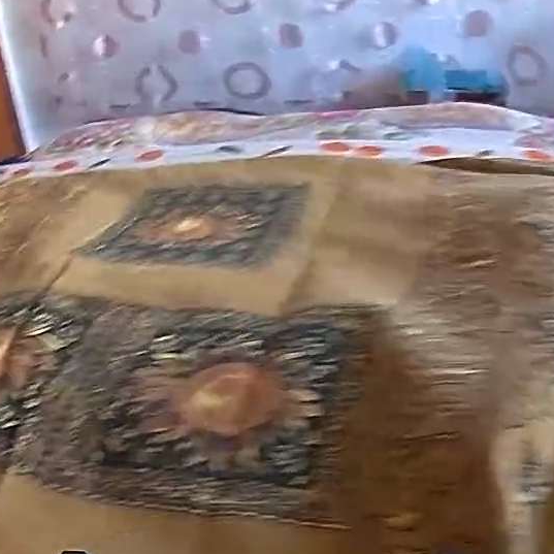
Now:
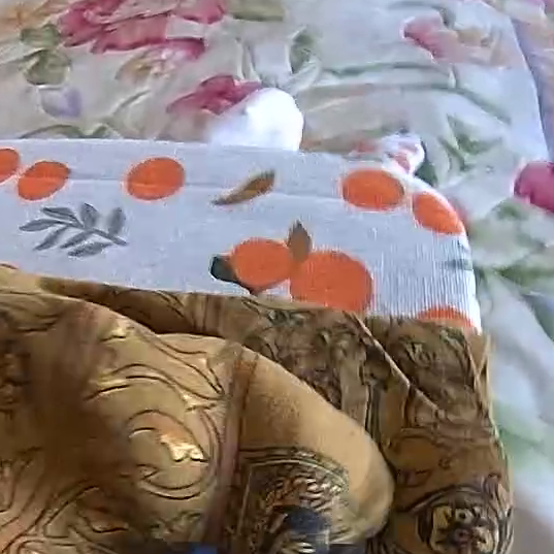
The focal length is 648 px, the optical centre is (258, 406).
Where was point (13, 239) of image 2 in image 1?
hidden
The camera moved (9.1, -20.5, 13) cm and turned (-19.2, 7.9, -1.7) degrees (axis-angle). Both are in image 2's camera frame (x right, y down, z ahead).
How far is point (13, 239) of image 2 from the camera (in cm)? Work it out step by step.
In image 1: hidden, so can't triangulate
Estimated depth ≈ 24.9 cm
